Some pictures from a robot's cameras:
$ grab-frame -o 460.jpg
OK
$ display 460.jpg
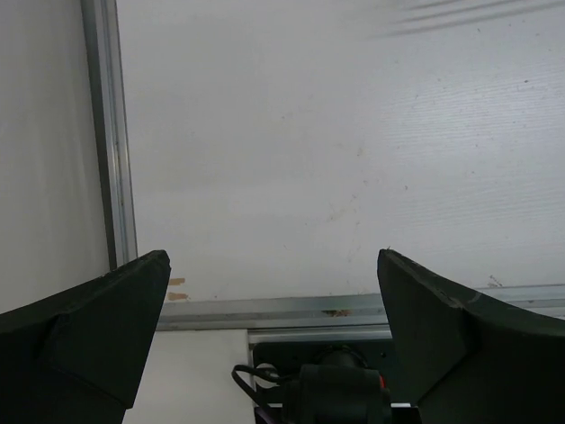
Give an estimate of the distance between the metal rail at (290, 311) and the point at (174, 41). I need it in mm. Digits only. 351
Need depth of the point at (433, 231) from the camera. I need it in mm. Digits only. 380
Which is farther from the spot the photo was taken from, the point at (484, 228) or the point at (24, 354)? point at (484, 228)
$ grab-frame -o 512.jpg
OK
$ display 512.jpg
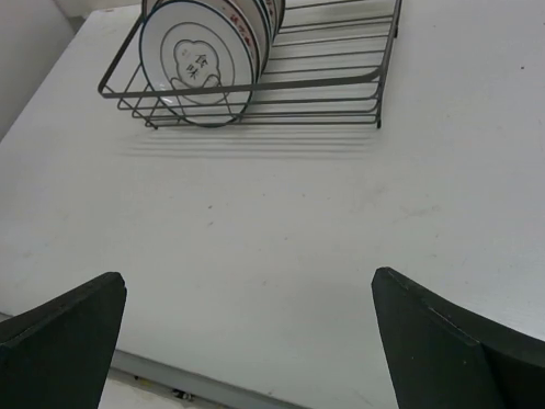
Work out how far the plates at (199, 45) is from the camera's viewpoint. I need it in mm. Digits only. 588
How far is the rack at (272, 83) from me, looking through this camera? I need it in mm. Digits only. 625
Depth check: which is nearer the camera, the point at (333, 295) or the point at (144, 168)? point at (333, 295)
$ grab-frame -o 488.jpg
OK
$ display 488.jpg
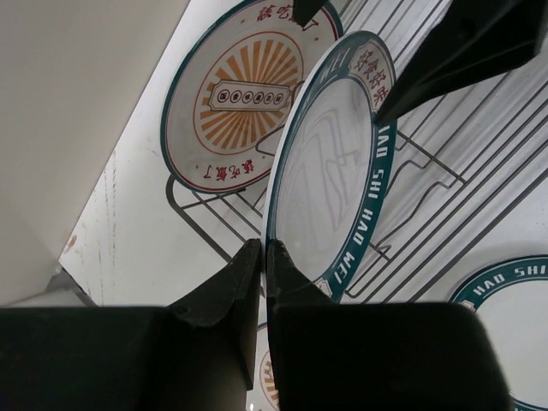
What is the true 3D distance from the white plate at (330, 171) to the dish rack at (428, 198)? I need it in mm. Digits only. 191
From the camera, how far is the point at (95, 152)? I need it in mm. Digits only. 494
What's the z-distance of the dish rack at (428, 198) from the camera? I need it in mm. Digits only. 358
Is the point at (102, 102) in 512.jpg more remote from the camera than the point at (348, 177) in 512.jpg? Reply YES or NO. YES
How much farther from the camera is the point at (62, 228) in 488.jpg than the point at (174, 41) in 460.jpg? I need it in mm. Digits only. 126
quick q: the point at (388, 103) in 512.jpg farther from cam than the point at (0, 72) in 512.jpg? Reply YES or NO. NO
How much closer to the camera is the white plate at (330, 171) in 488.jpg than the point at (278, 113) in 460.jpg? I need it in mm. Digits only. 189
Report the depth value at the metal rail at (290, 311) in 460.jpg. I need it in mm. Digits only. 408
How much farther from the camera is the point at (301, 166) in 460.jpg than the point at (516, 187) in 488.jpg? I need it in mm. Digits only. 76
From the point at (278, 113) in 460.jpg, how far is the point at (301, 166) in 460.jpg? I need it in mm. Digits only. 66
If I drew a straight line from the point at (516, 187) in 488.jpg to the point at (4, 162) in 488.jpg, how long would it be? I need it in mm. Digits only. 567
